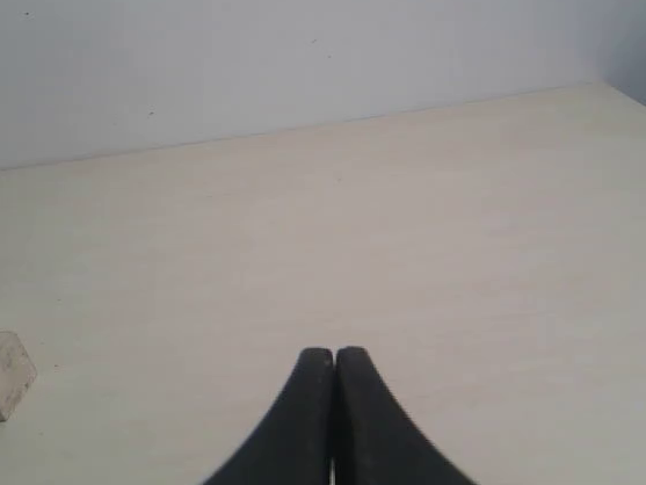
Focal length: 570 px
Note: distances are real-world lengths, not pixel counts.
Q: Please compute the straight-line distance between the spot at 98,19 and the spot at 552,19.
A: 18.2 in
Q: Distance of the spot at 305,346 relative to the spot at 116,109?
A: 14.7 in
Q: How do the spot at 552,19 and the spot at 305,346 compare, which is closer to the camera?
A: the spot at 305,346
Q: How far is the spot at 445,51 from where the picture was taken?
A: 24.1 in
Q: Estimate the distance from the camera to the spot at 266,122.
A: 24.9 in
